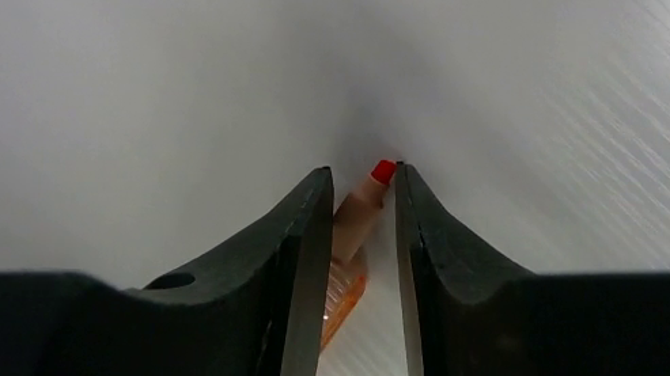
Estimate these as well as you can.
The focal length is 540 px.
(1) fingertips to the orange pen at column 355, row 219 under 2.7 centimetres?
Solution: yes
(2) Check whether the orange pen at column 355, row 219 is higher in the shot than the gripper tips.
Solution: no
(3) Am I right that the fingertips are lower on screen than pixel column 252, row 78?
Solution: yes
